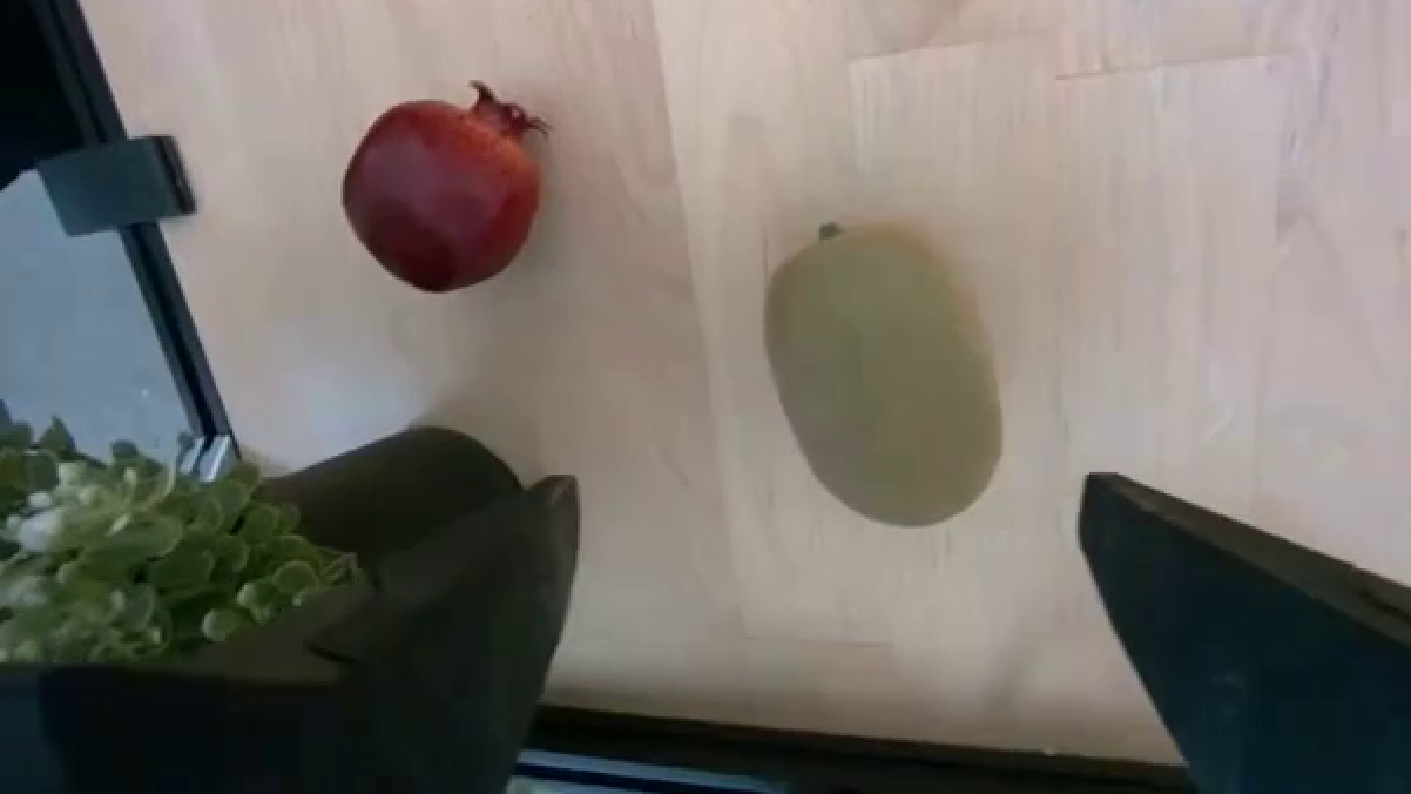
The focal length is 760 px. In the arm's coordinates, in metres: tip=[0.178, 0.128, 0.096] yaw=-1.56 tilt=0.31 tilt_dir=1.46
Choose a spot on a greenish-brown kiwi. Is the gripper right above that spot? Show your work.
Greenish-brown kiwi: pixel (886, 372)
Going straight down, the gripper lands at: (887, 382)
Gap right in the image ~ -0.001 m
Gap up in the image ~ 0.002 m
Image right, in the arm's axes = (cos(yaw), sin(yaw)) = (cos(-1.56), sin(-1.56)) = (0.011, -1.000)
Image up, in the arm's axes = (-sin(yaw), cos(yaw)) = (1.000, 0.011)
Move = gap right * image right + gap up * image up = -0.001 * (0.011, -1.000) + 0.002 * (1.000, 0.011) = (0.002, 0.001) m
Target = tip + move = (0.178, 0.128) + (0.002, 0.001) = (0.180, 0.129) m
Distance to move = sqrt(0.002**2 + 0.001**2) = 0.002 m
Lined up (within 0.02 m)? 0.002 < 0.02, so yes
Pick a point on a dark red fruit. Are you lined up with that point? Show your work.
Dark red fruit: pixel (442, 191)
Going straight down, the gripper lands at: (887, 382)
Gap right in the image ~ -0.108 m
Gap up in the image ~ 0.036 m
Image right, in the arm's axes = (cos(yaw), sin(yaw)) = (cos(-1.56), sin(-1.56)) = (0.011, -1.000)
Image up, in the arm's axes = (-sin(yaw), cos(yaw)) = (1.000, 0.011)
Move = gap right * image right + gap up * image up = -0.108 * (0.011, -1.000) + 0.036 * (1.000, 0.011) = (0.035, 0.108) m
Target = tip + move = (0.178, 0.128) + (0.035, 0.108) = (0.213, 0.236) m
Distance to move = sqrt(0.035**2 + 0.108**2) = 0.114 m
Lined up (within 0.02 m)? 0.114 >= 0.02, so no
